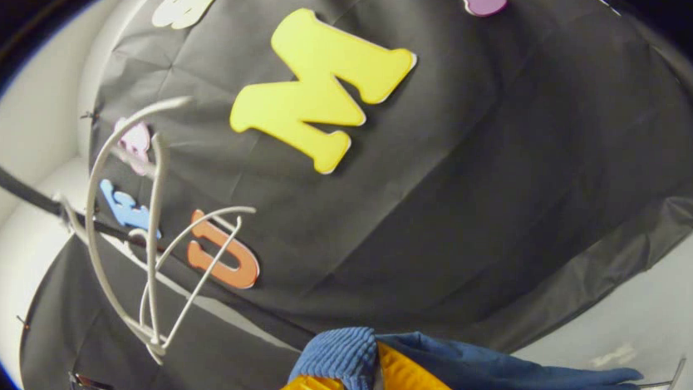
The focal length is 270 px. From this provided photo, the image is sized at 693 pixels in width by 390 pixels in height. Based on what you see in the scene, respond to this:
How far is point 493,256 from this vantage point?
0.640 metres

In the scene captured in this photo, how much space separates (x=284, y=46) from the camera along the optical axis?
0.473 meters

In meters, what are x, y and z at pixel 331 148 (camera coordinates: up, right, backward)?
(0.113, -0.031, -0.561)

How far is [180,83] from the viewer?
0.543m

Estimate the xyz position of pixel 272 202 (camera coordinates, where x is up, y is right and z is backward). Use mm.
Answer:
(-17, -184, -645)

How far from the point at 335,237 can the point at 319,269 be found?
13.8 cm

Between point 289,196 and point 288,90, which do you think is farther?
point 289,196

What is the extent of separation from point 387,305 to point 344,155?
523mm

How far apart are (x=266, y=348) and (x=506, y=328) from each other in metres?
0.906

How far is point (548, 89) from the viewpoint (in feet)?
1.387

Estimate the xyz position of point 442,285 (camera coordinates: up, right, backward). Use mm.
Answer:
(-288, 278, -689)

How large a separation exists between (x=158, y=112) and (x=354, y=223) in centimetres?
66.3

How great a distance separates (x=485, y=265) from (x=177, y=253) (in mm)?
1028

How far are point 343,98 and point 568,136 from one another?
0.531 meters

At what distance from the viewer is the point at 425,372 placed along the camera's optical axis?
0.090 metres

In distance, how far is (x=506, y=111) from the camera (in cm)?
47.0

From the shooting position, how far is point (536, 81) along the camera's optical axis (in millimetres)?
421

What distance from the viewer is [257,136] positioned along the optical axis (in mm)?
576

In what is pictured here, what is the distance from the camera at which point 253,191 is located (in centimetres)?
64.0

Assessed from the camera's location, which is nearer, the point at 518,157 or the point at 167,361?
the point at 518,157

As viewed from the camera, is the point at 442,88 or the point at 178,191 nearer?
the point at 442,88
